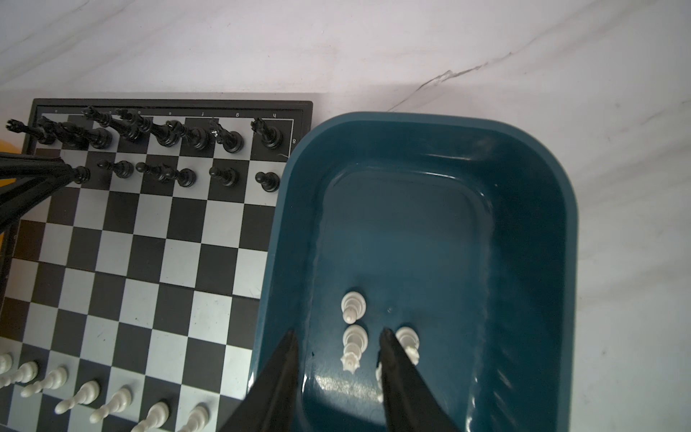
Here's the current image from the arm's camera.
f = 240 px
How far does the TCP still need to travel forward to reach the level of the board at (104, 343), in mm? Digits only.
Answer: 80
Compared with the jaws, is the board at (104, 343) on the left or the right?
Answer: left
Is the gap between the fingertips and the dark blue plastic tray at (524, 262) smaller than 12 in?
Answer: Yes
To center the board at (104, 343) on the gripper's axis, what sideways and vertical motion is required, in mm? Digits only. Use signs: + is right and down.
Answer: (-205, 114)
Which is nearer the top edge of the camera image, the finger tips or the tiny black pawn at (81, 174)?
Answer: The tiny black pawn at (81, 174)
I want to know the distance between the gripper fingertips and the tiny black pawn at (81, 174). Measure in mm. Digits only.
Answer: 292
